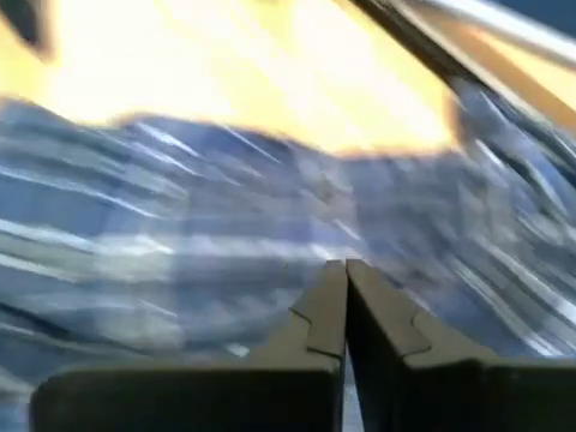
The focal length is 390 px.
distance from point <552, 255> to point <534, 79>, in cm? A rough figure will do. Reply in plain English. About 26 cm.
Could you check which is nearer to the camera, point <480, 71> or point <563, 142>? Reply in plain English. It looks like point <563, 142> is nearer.
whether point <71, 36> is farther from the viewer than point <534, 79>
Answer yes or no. No
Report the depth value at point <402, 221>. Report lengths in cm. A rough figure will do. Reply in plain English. Depth: 24 cm.
